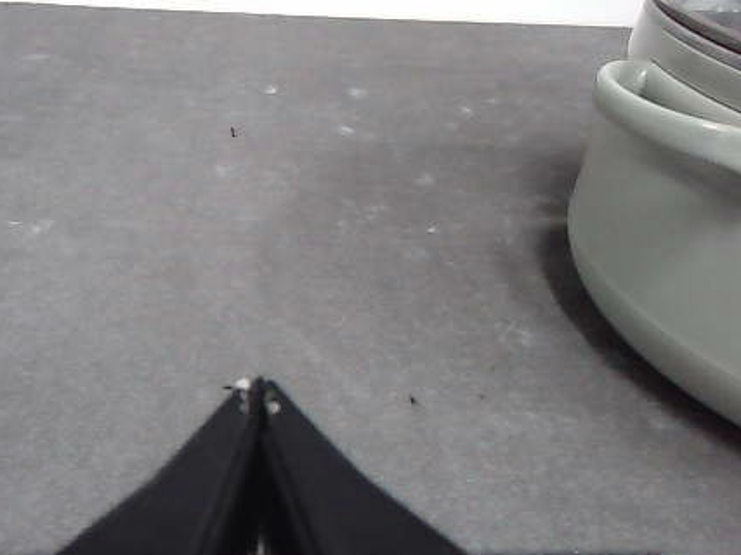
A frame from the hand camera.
Query: I need to center on the pot at column 686, row 196. Shift left or right? Tell me briefly.
Result: Right.
Query: Along the gripper's forward direction, how far do the fingertips have left to the pot at column 686, row 196? Tell me briefly.
Result: 6.0 inches.
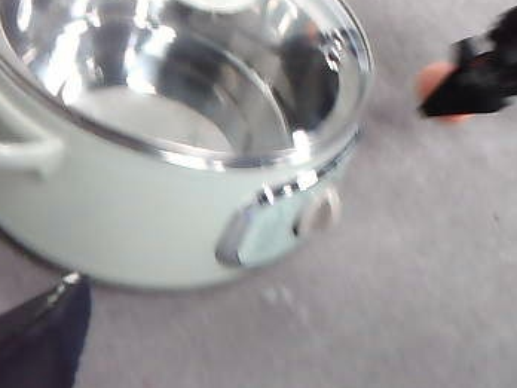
Query: I need to center on the pot at column 155, row 82. Shift left or right? Tell me briefly.
Result: Left.
Query: Along the gripper's forward direction, how far do the fingertips have left to the lid at column 176, row 54? Tell me briefly.
Result: 15.5 inches.
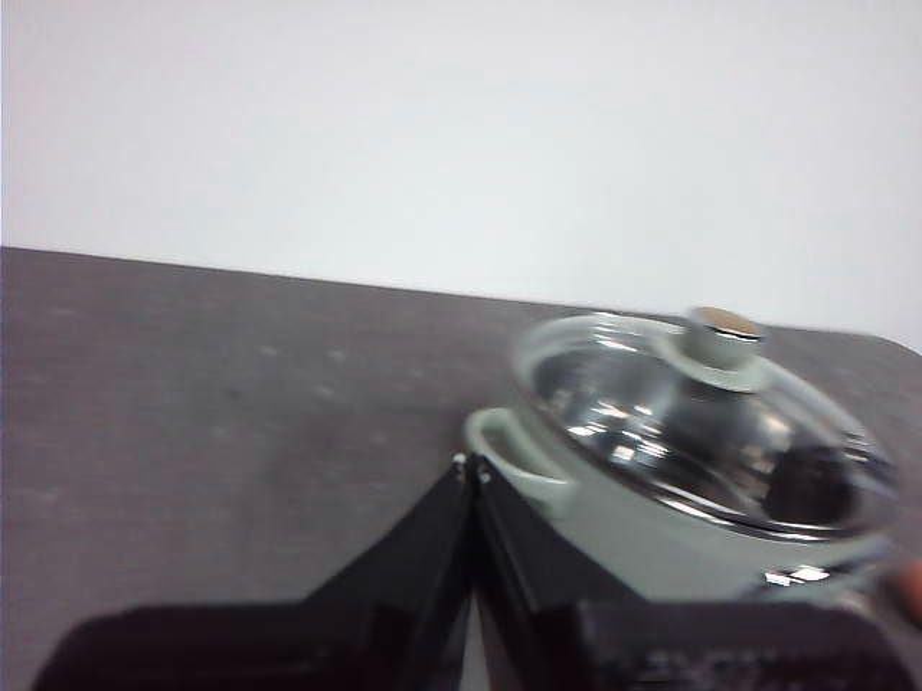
Query: I need to center on the pot at column 670, row 449. Shift left or right? Tell me briefly.
Result: Right.
Query: Along the gripper's forward direction, how far do the fingertips have left to the pot at column 670, row 449? Tell me briefly.
Result: 13.0 inches.
